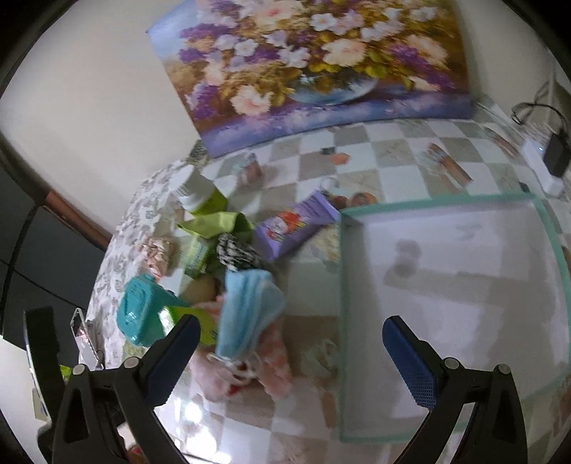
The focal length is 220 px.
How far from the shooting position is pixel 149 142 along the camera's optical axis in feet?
1.730

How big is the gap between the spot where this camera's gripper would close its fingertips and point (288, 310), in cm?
11.0

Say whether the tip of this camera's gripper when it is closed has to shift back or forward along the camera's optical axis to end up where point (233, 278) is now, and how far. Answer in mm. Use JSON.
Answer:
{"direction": "forward", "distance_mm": 81}

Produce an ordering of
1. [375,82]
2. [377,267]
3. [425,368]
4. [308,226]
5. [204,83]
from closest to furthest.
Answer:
[425,368]
[377,267]
[308,226]
[375,82]
[204,83]

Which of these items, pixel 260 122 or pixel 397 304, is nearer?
pixel 397 304

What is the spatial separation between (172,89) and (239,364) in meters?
0.605

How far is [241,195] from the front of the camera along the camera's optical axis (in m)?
0.360

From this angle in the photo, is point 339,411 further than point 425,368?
Yes

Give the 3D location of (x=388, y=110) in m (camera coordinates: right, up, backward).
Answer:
(0.186, 0.263, -0.317)

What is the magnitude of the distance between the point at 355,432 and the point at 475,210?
27.8 centimetres

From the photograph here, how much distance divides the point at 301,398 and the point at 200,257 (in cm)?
20.1

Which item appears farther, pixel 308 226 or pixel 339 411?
pixel 308 226

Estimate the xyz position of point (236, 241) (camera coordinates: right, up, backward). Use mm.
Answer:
(-63, 12, -254)

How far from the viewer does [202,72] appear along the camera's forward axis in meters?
0.305

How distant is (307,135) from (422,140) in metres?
0.214

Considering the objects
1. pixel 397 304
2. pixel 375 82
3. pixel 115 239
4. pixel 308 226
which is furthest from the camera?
pixel 115 239

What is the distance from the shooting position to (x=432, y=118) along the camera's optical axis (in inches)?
11.60

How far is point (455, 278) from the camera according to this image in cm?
17.8

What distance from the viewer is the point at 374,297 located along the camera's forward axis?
20.5 centimetres

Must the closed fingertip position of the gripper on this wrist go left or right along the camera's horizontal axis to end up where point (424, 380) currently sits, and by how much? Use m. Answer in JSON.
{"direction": "right", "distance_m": 0.050}

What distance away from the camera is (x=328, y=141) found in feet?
1.141

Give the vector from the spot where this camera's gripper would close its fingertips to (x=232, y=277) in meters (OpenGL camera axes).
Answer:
(-0.057, 0.011, -0.083)

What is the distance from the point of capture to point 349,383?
6.84 inches

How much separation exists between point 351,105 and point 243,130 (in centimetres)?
22.6

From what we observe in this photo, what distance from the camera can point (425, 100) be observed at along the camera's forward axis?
0.905 ft

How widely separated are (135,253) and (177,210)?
15.5cm

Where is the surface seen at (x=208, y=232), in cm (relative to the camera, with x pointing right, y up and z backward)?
(-10.3, 2.5, -26.6)
